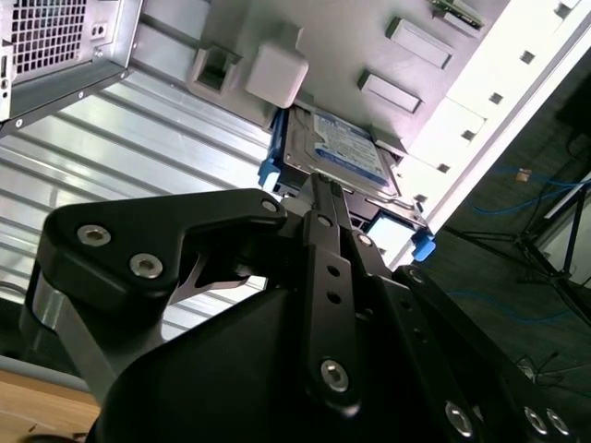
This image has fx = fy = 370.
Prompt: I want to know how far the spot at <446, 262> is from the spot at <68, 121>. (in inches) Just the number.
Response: 54.7

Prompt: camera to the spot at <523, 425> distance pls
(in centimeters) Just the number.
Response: 7.6

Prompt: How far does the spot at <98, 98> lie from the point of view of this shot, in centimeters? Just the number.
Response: 34.6

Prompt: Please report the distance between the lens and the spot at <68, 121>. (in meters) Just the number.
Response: 0.360

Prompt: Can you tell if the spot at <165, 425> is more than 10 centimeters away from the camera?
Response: No.

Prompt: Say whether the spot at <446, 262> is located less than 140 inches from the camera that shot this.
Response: Yes.

